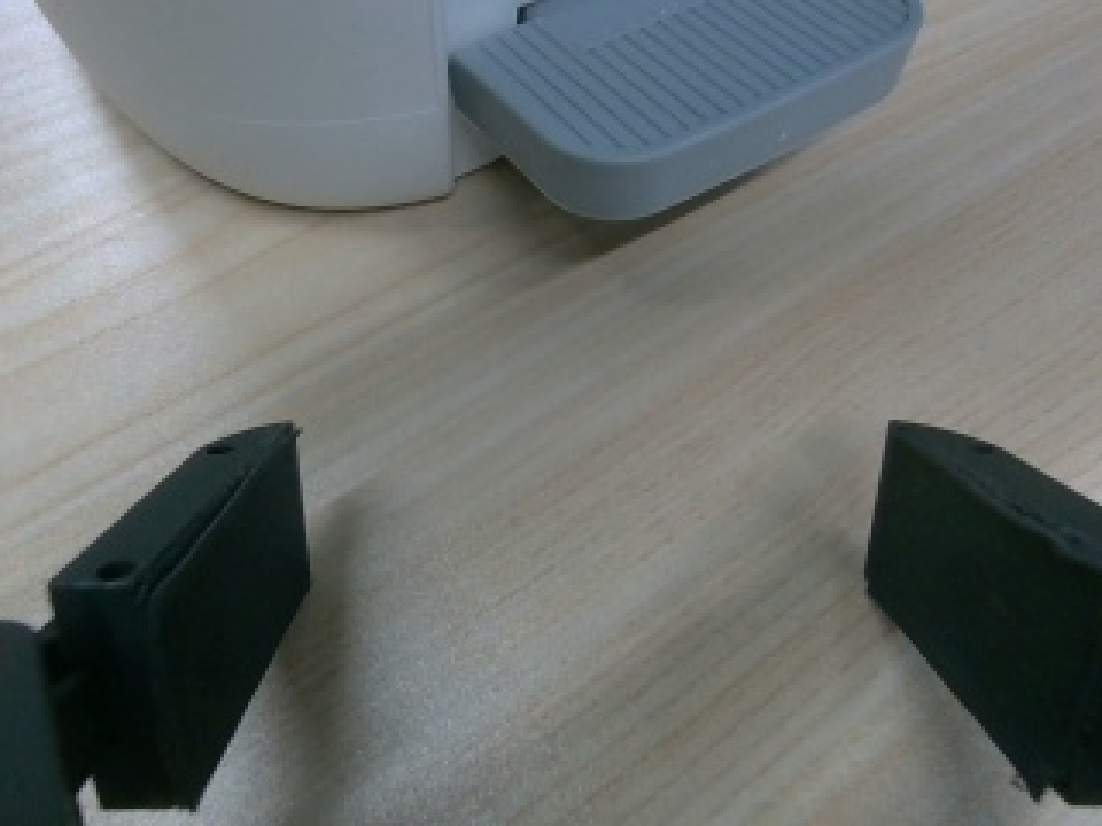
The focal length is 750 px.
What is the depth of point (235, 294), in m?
0.130
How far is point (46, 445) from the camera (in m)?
0.115
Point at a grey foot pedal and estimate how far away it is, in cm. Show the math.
Pixel: (638, 98)
Edges: (463, 110), (855, 110)
Size in pixels = 855 - 463 = 392 px
Physical size: about 6.2 cm
Depth = focal length * physical size / size in pixels = 750 * 6.2 / 392 = 11.9 cm
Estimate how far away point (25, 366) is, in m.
0.122
